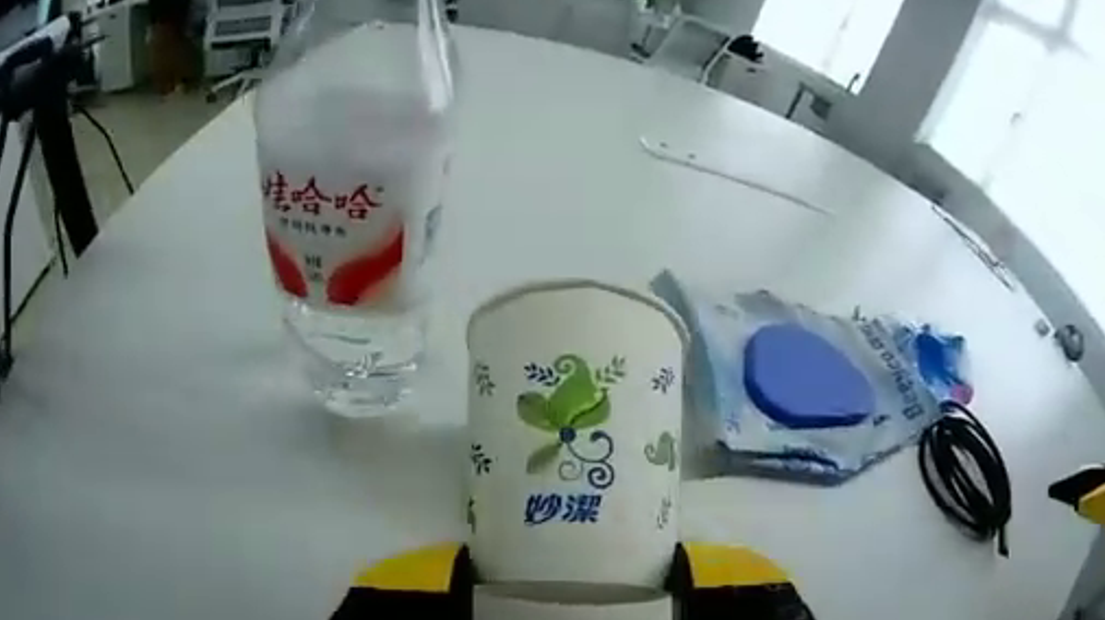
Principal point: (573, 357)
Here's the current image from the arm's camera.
where is the blue tissue pack relative to the camera? answer as x, y, z in cm, using x right, y down, z forward. (13.5, 2.7, 23.7)
x, y, z in cm of the paper cup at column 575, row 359 relative to the camera (x right, y down, z forward)? (0.1, 0.3, 10.9)
